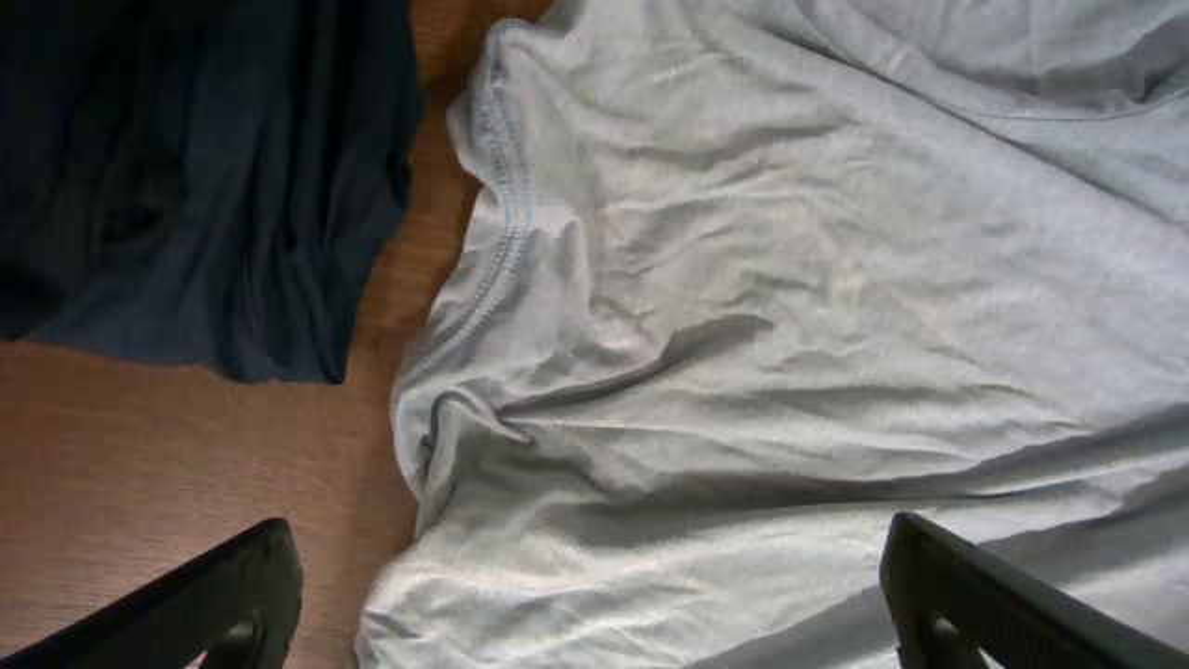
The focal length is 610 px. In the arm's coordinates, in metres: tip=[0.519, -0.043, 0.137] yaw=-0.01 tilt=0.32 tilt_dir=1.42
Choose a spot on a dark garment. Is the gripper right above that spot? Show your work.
Dark garment: pixel (209, 118)
Spot straight below the gripper: (577, 372)
Offset right in the picture ≈ -0.107 m
Offset up in the picture ≈ 0.084 m
Picture right, in the arm's axes = (cos(yaw), sin(yaw)) = (cos(-0.01), sin(-0.01)) = (1.000, -0.010)
Picture up, in the arm's axes = (-sin(yaw), cos(yaw)) = (0.010, 1.000)
Move = offset right · picture right + offset up · picture up = -0.107 · (1.000, -0.010) + 0.084 · (0.010, 1.000) = (-0.106, 0.085) m
Target = tip + move = (0.519, -0.043) + (-0.106, 0.085) = (0.413, 0.042) m
Distance to move = √((-0.106)² + 0.085²) = 0.136 m
Lined up (within 0.02 m)? 0.136 ≥ 0.02, so no
